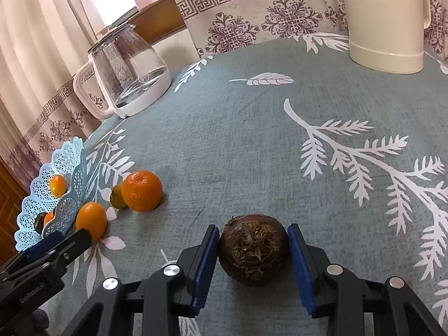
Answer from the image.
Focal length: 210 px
### What width must the gripper clear to close on the round brown fruit @ column 254, row 247? Use centimeters. Answer in a sentence.
The round brown fruit @ column 254, row 247 is approximately 3.7 cm in width.

### Which is at a greater distance from the camera, the tangerine @ column 141, row 188 or the round brown fruit @ column 254, row 247? Answer in a sentence.
Given the tangerine @ column 141, row 188 and the round brown fruit @ column 254, row 247, the farther one from the lens is the tangerine.

### Compute the norm of the vector from the round brown fruit @ column 254, row 247 to the tangerine @ column 141, row 188. Use centimeters. Answer in a sentence.
The segment joining the round brown fruit @ column 254, row 247 and the tangerine @ column 141, row 188 has a length of 12.0 cm.

